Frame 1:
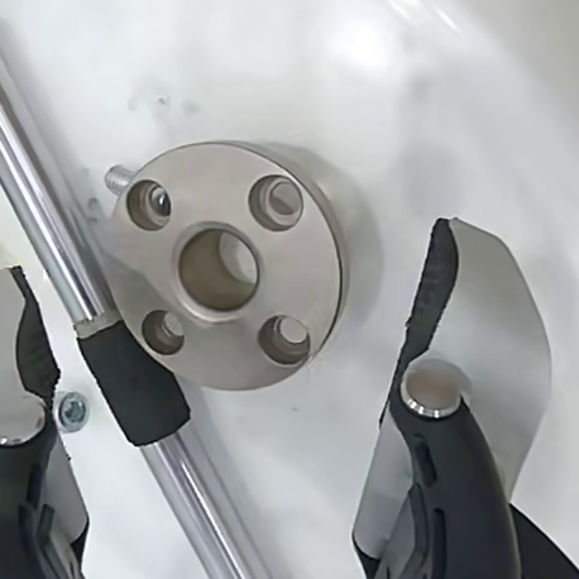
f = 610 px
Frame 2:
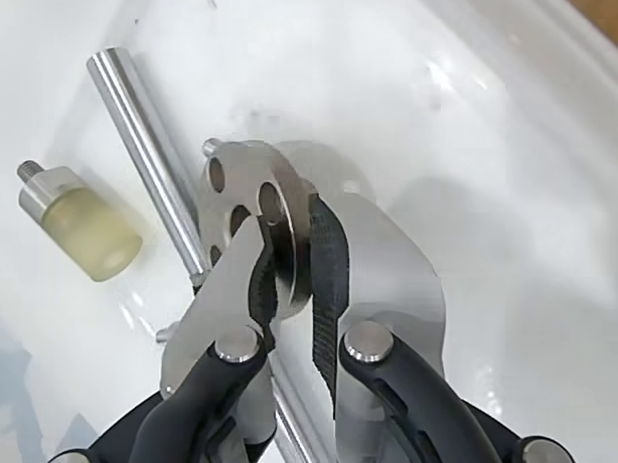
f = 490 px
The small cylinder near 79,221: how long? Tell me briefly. around 6.3 cm
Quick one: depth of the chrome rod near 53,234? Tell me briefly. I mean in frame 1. It's roughly 16.4 cm from the lens.
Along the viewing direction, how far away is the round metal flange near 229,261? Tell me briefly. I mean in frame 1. It's roughly 14.9 cm from the lens.
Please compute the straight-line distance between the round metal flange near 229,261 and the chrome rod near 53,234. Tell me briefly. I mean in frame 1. Best guess: 5.0 cm.
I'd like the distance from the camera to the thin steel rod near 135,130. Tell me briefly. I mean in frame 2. Around 17.9 cm.
